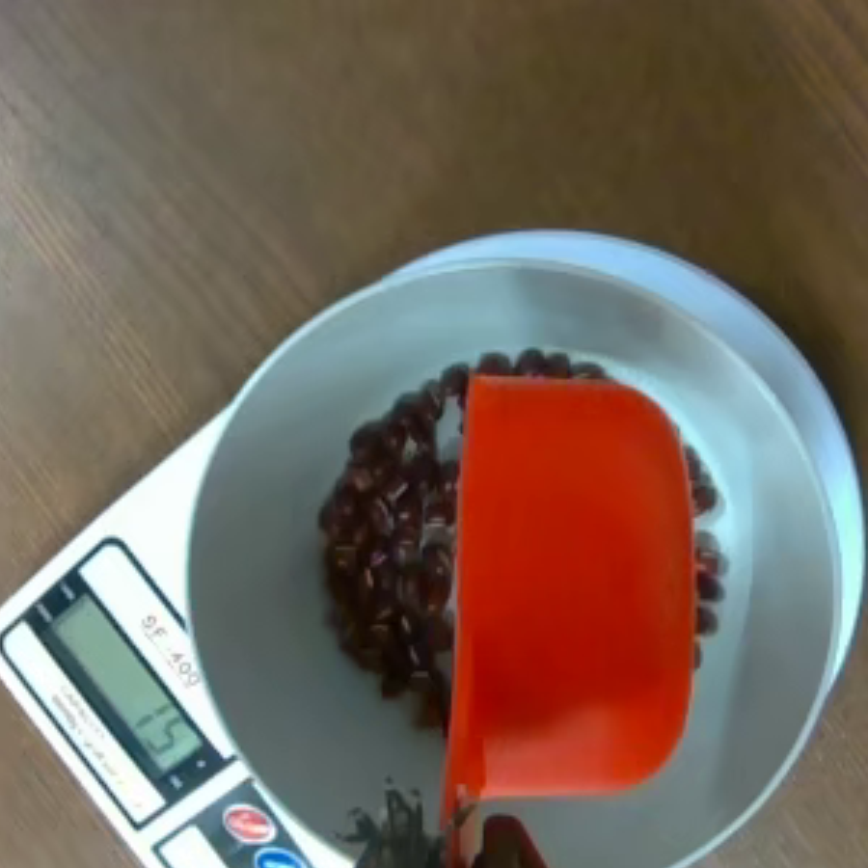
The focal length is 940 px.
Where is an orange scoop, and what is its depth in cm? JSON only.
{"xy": [574, 528], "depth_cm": 11.6}
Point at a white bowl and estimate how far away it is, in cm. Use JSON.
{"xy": [331, 739], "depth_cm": 20.2}
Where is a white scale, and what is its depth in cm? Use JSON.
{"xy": [85, 635], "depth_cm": 25.7}
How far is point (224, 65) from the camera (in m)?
0.252
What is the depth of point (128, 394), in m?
0.267
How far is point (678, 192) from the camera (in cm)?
23.9
